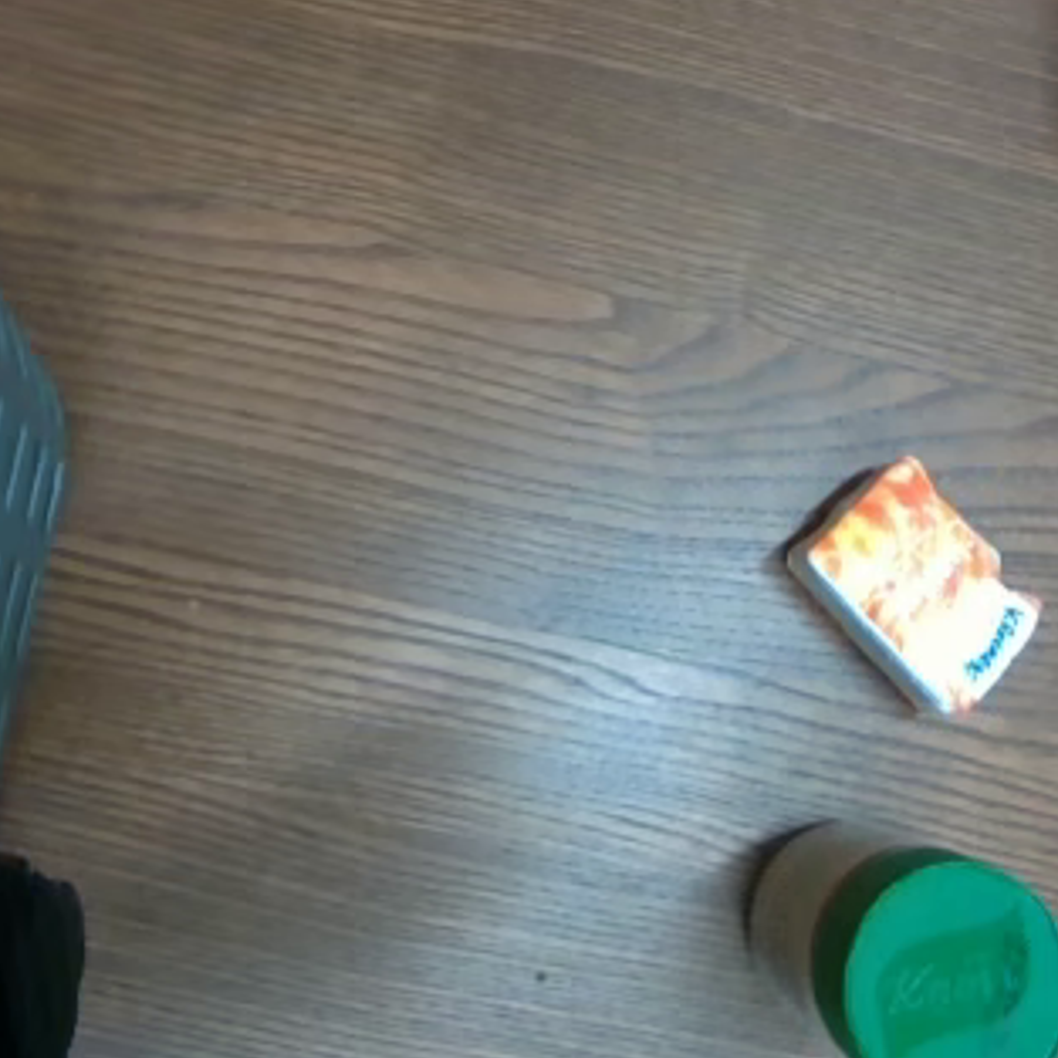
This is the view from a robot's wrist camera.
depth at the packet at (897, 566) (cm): 36.4
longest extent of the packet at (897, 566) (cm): 7.8
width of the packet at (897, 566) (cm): 5.4
